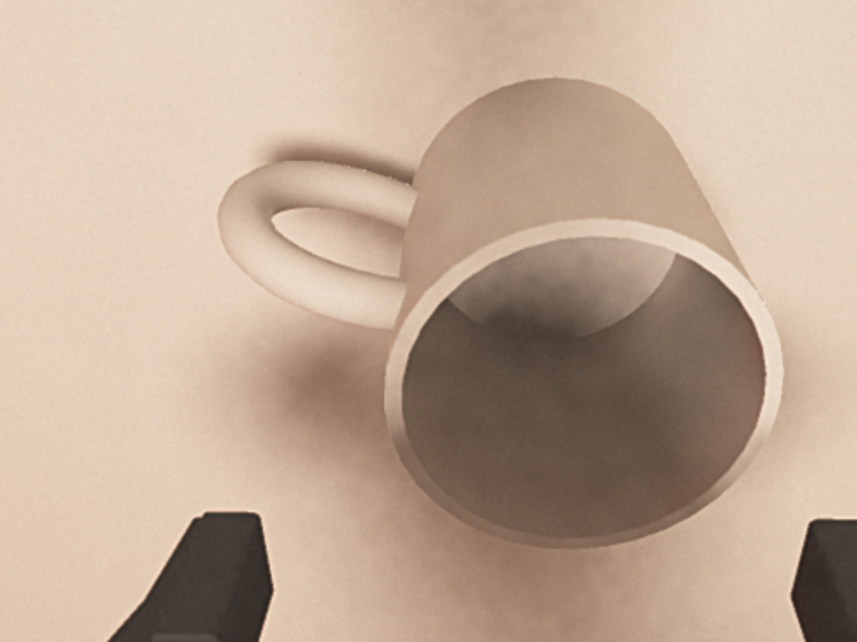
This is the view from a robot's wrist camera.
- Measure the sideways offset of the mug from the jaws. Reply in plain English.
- Maybe 0.005 metres to the right.
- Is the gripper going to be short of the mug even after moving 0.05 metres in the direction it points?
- Yes
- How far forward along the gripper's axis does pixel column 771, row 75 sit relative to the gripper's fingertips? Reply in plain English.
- Estimated 0.112 metres.
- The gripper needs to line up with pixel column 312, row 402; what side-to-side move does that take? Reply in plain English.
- Best guess: 0.061 metres to the left.
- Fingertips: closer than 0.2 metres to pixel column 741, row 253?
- Yes
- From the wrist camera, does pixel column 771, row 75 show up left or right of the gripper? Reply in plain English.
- My answer: right.
